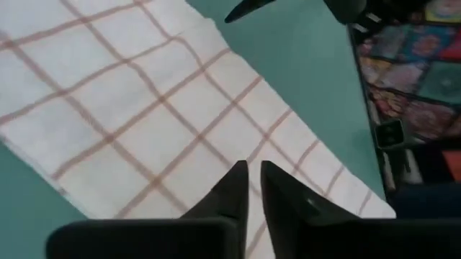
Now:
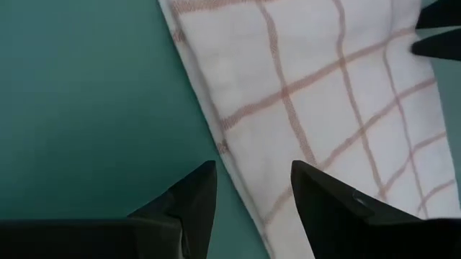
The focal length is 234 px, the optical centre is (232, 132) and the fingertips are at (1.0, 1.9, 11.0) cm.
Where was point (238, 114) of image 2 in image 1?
[64, 166]
